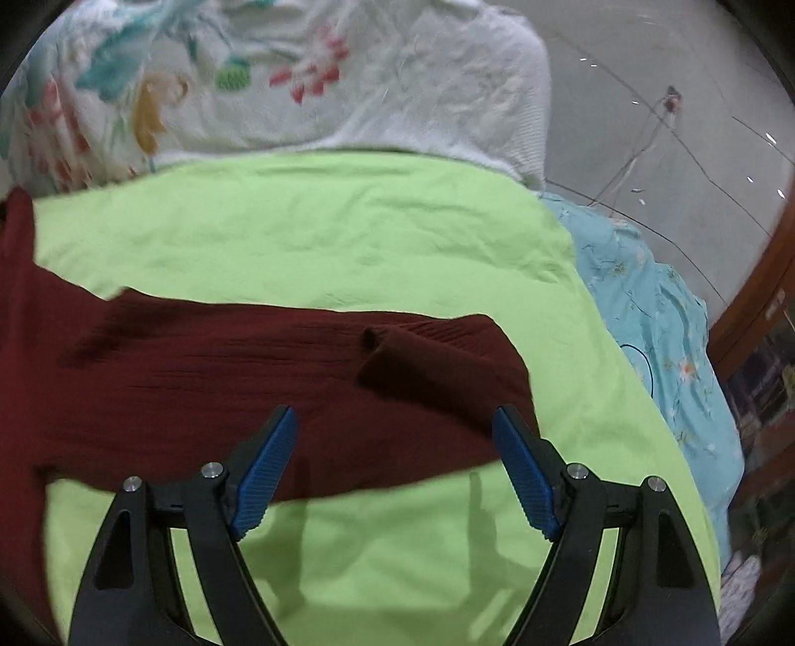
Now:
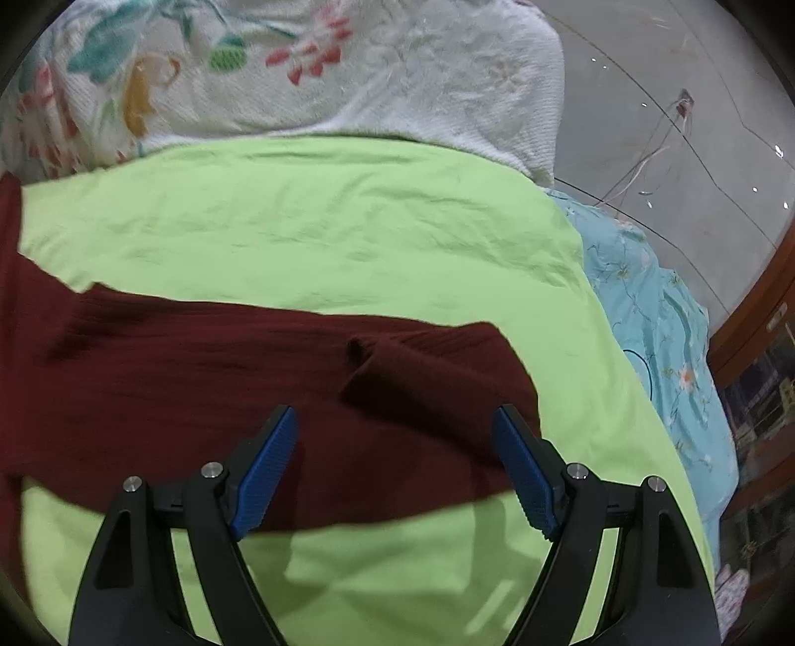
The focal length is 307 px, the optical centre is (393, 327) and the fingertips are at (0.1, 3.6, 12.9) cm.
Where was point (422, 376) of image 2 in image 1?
[427, 357]
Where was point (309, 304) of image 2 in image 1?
[324, 304]
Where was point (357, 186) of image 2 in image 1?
[362, 197]
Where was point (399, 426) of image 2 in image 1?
[408, 403]
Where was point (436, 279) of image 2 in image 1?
[436, 279]
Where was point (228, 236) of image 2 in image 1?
[246, 246]
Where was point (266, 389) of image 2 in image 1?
[289, 376]
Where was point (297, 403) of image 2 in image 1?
[316, 387]
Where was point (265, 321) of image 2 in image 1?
[287, 318]
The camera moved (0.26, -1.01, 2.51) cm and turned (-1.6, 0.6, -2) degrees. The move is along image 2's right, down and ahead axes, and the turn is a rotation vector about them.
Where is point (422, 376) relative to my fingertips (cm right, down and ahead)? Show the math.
In image 1: (427, 357)
Lens distortion: small
Corrected for the turn = (427, 357) rotated by (1.6, -0.6, 2) degrees = (423, 349)
Parallax in y = 349 - 376 = -27 px
Pixels from centre = 349 - 327 = 22 px
Depth = (focal length × move down - pixels from centre × move ahead) / parallax = (307 × (-1.01) - 22 × 2.51) / (-27) = (-310.07 - 55.22) / (-27) = -365.29 / (-27) = 13.5 cm
Right of the camera = (x - centre x) × depth / focal length = (422 - 393) × 13.5 / 307 = 1.3 cm
Down from the camera = (y - centre y) × depth / focal length = (376 - 327) × 13.5 / 307 = 2.2 cm
Offset = (right, down, depth) - fingertips = (1.3, 2.2, 13.5) - (0.1, 3.6, 12.9) = (1.2, -1.4, 0.6) cm
Between the fingers? maybe
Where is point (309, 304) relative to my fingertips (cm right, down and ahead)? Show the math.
In image 1: (324, 304)
Lens distortion: too large to triangulate
Estimated depth ≈ 19.1 cm
Right of the camera ≈ -5.4 cm
Down from the camera ≈ -1.4 cm
Offset = (right, down, depth) - fingertips = (-5.4, -1.4, 19.1) - (0.1, 3.6, 12.9) = (-5.5, -5.0, 6.2) cm
Between the fingers? no
